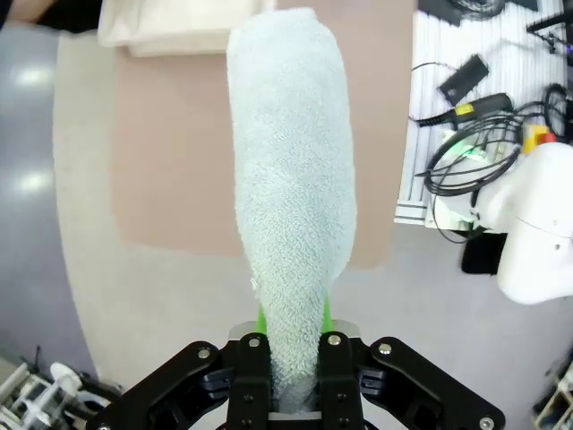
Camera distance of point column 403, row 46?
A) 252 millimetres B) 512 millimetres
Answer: B)
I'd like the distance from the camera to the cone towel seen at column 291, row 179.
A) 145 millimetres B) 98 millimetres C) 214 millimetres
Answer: A)
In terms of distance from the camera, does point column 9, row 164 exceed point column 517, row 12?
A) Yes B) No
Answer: A)
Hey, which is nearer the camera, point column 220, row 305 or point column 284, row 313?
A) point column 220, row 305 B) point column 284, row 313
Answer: B)
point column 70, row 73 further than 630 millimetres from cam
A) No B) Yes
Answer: B)
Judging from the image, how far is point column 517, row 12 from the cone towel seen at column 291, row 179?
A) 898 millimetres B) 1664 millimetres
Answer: A)
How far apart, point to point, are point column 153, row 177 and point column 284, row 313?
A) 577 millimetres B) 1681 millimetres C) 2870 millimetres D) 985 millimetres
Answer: A)
